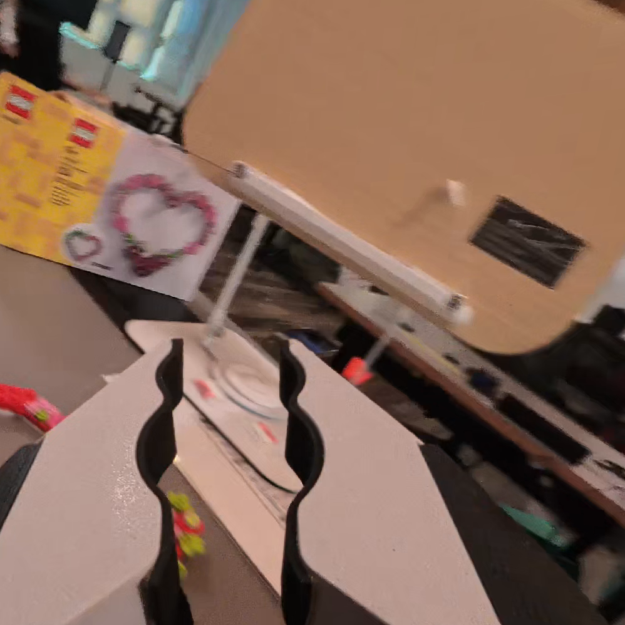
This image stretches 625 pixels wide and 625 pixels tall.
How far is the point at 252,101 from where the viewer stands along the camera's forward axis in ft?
1.42

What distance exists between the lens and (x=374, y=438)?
0.10 m

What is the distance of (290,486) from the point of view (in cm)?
36.0

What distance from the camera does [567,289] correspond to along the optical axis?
1.321 ft

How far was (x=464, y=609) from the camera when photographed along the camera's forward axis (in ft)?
0.21

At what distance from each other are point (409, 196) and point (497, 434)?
4.369ft

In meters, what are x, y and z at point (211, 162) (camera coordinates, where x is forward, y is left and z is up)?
(0.426, 0.086, 0.118)

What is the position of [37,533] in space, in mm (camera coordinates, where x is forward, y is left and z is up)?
(67, 42, -34)

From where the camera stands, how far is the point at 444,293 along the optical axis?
0.38 meters

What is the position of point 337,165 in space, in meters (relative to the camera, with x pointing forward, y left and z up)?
(0.422, -0.015, 0.109)

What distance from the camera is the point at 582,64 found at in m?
0.42

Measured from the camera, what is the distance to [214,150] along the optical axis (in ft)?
1.41

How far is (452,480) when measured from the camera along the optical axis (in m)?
0.09
